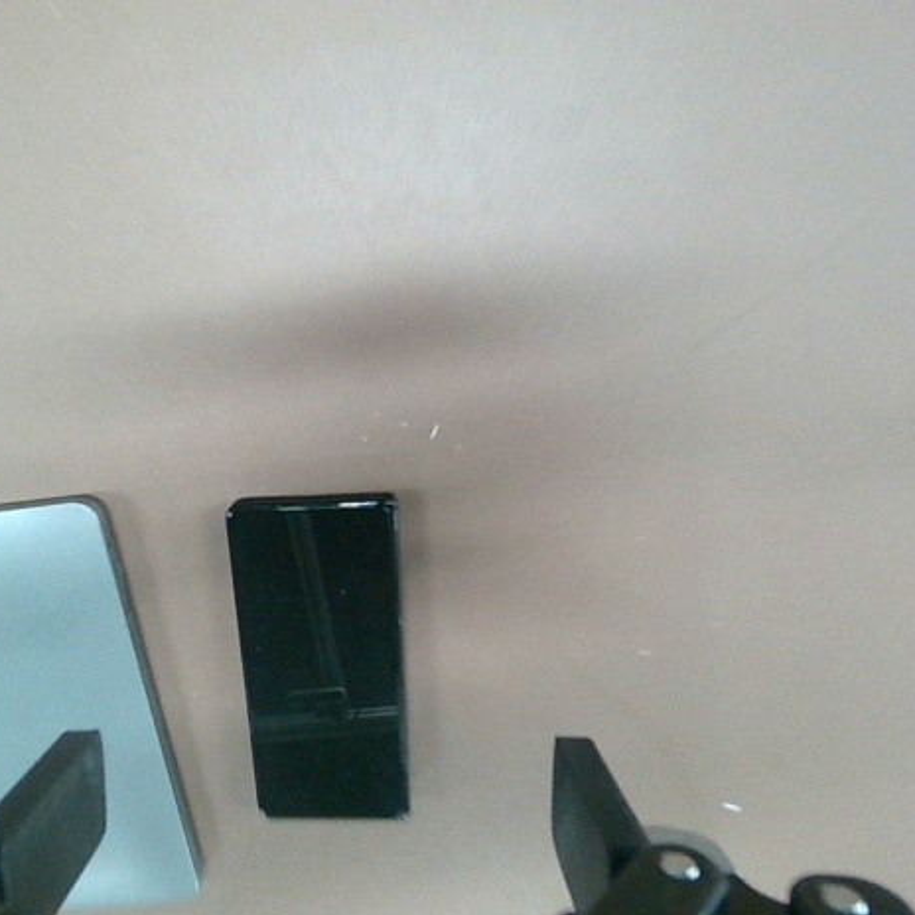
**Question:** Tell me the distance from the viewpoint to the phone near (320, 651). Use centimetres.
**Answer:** Estimated at 33.4 centimetres.

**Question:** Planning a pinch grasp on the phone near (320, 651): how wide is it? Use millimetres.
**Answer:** Maybe 71 millimetres.

